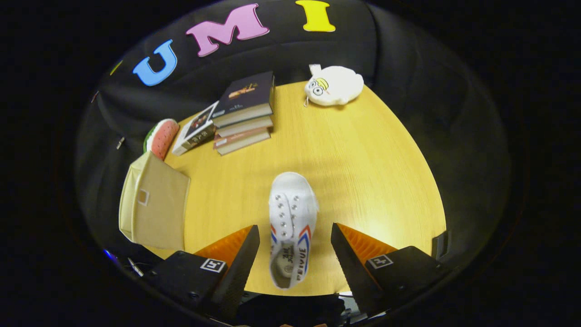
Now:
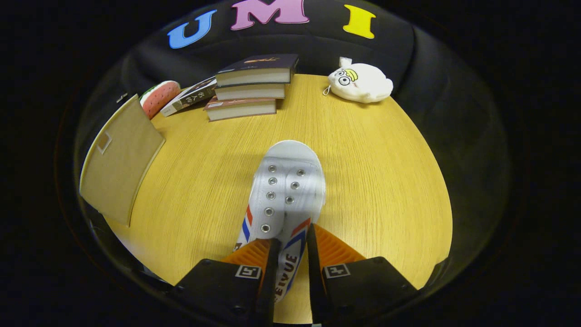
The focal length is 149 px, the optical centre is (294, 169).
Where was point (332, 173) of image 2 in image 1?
[321, 178]
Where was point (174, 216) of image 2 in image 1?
[221, 233]
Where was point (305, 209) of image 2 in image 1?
[304, 209]
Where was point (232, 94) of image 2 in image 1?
[231, 131]
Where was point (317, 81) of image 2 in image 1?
[297, 91]
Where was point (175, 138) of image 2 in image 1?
[198, 174]
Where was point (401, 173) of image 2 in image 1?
[379, 164]
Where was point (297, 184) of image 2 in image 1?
[296, 195]
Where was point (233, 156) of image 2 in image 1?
[251, 180]
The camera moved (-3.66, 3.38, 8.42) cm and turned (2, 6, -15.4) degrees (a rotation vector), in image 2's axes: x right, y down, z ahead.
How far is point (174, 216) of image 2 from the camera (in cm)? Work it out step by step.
Match in image 1: (221, 233)
Lens distortion: too large to triangulate
Estimated depth ≈ 16.9 cm
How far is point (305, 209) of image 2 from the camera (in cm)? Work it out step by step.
Match in image 1: (304, 209)
Lens distortion: too large to triangulate
Estimated depth ≈ 13.4 cm
